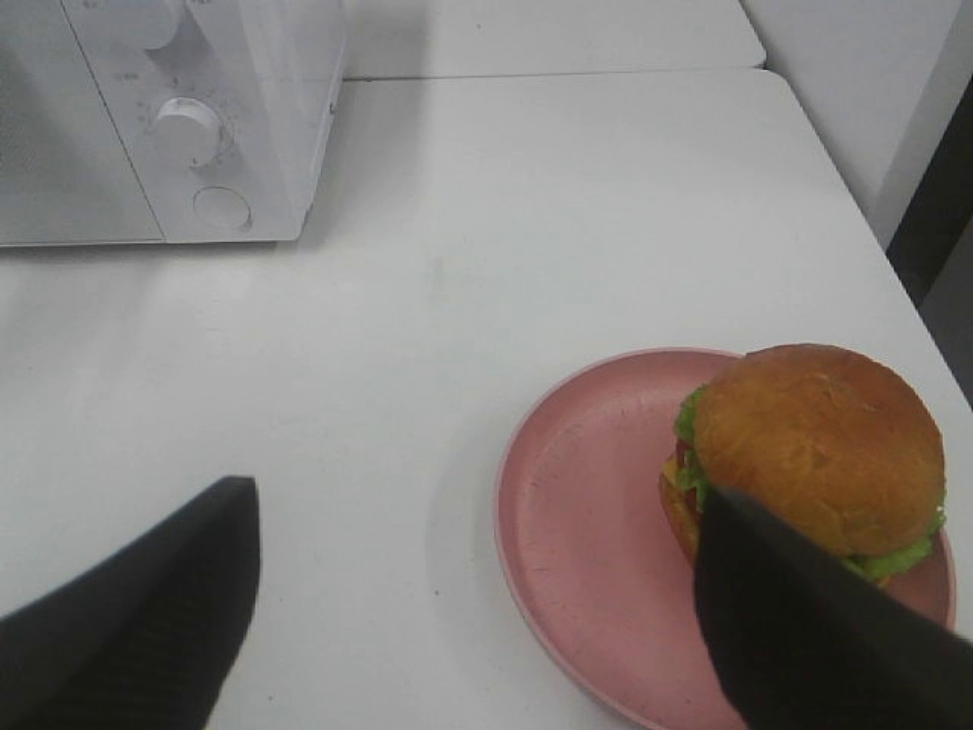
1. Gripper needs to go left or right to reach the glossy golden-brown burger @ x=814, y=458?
Right.
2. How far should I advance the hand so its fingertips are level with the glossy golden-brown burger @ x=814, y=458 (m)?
0.158 m.
